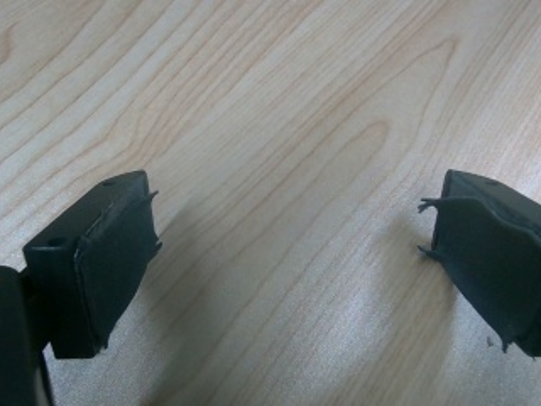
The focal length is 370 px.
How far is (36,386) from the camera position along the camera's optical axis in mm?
45

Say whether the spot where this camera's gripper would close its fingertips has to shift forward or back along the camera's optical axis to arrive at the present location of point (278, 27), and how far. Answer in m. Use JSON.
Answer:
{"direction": "forward", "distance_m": 0.024}

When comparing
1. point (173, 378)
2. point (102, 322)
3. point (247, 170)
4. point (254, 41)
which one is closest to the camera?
point (102, 322)

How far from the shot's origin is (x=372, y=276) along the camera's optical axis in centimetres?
10.0

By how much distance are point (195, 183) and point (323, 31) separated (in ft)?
0.250

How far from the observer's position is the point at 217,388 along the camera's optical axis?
0.289ft

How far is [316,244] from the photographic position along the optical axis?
0.338ft

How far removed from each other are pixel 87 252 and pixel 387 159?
0.288 feet

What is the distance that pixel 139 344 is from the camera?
0.092m

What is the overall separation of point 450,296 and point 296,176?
5.4 centimetres

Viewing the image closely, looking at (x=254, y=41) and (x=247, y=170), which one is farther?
(x=254, y=41)

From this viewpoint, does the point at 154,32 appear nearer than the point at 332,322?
No

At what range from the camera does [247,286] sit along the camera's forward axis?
98 millimetres

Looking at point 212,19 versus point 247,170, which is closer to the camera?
point 247,170

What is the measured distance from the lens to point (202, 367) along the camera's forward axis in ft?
0.295

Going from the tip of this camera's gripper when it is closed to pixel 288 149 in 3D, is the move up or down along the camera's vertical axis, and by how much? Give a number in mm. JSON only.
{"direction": "up", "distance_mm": 19}

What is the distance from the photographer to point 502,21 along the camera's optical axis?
139 millimetres

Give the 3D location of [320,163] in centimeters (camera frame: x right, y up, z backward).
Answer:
(1.5, 1.2, -11.3)

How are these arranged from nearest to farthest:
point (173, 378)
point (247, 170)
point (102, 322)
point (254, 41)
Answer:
point (102, 322), point (173, 378), point (247, 170), point (254, 41)

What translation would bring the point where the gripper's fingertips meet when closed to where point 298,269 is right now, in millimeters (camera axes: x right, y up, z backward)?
(-2, -16, 12)

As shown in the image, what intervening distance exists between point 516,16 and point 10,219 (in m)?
0.190

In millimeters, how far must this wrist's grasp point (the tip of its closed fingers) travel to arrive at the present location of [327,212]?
9

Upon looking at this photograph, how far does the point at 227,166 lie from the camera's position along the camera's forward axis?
0.112m

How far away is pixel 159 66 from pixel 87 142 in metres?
0.037

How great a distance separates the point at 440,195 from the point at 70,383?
0.112m

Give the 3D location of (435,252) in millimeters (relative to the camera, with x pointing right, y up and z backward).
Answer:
(45, -14, -100)

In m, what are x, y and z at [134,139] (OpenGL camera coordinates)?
(-0.043, 0.020, -0.116)
